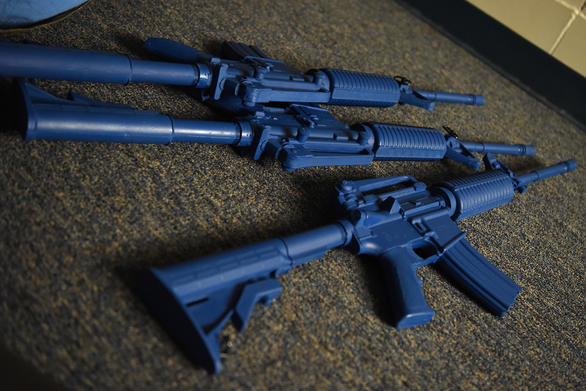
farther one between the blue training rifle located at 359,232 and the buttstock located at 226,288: The blue training rifle.
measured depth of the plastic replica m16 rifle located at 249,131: 36.4 inches.
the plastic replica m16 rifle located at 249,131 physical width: 2.2 inches.
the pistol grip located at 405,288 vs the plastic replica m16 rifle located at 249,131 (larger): The plastic replica m16 rifle.
